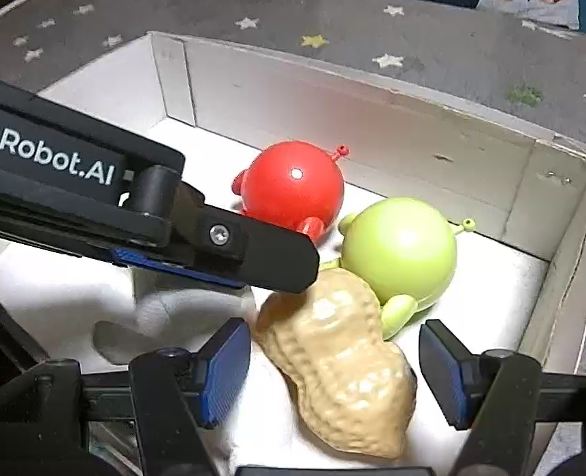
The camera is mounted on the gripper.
Please tell me the depth of the red ball toy at (293, 186) as seen from the camera.
=> about 228 millimetres
Please tell me the depth of the peanut toy at (348, 383) as seen from the camera.
=> about 163 millimetres
Please tell me the depth of pixel (429, 117) as seen from the camera.
=> about 229 millimetres
Please tell me the depth of pixel (23, 358) as seen from the camera.
=> about 151 millimetres
Please tell me the depth of the white box at (402, 139) as seen from the camera.
=> about 246 millimetres
